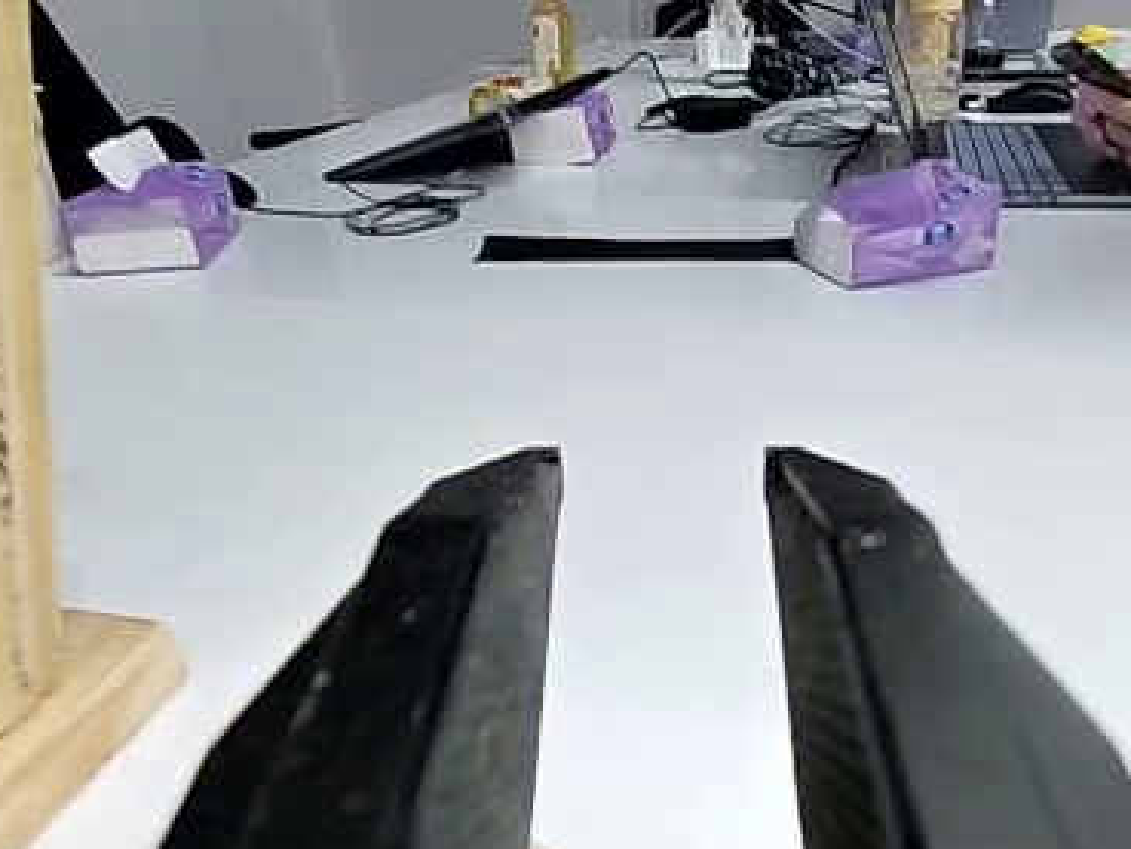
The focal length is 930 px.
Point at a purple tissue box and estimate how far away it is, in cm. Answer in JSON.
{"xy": [921, 222], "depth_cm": 61.4}
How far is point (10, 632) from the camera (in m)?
0.263
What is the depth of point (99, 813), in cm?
27.4
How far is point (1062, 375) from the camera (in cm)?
49.6
